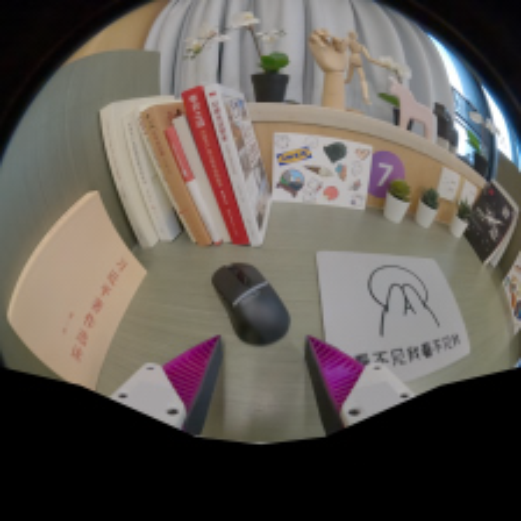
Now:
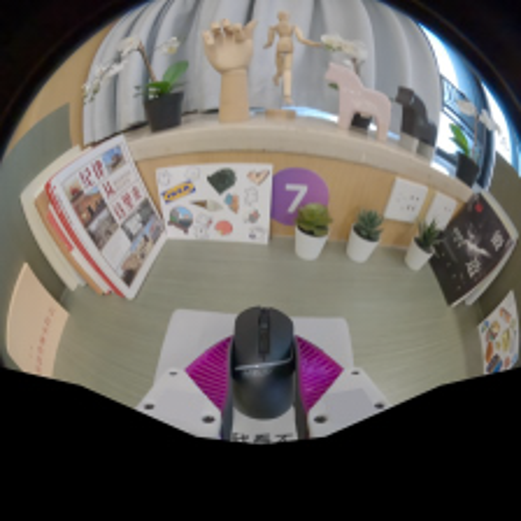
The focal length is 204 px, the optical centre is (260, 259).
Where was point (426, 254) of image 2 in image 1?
[464, 224]
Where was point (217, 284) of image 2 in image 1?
[342, 234]
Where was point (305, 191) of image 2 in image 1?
[391, 170]
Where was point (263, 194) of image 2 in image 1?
[365, 167]
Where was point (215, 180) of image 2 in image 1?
[330, 150]
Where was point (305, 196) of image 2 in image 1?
[391, 174]
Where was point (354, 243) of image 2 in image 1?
[422, 211]
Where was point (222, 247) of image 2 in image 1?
[329, 209]
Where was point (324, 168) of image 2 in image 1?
[403, 154]
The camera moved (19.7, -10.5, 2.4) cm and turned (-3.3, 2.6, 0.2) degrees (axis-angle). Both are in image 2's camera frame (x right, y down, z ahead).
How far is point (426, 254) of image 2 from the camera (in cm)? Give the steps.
Same point in image 1: (464, 224)
Lens distortion: too large to triangulate
Estimated depth ~ 30.2 cm
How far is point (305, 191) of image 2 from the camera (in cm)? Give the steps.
Same point in image 1: (391, 170)
Lens distortion: too large to triangulate
Estimated depth ~ 32.6 cm
